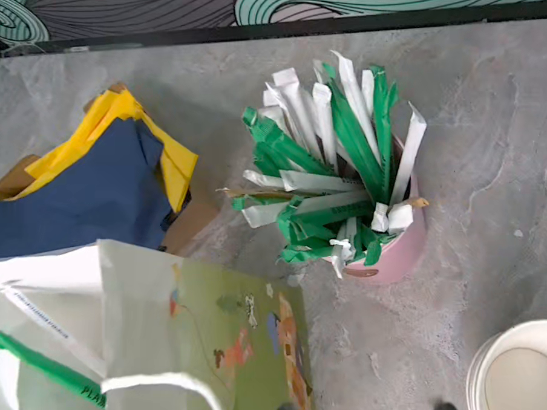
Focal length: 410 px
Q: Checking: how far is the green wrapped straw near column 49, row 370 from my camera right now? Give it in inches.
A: 11.7 inches
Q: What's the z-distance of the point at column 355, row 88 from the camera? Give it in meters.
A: 0.272 meters
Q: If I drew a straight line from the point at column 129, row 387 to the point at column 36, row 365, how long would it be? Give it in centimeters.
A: 11.4 centimeters
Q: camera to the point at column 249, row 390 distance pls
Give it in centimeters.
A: 30.7 centimeters
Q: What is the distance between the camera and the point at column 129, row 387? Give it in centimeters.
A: 21.0 centimeters
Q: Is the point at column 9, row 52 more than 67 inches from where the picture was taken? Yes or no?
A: no
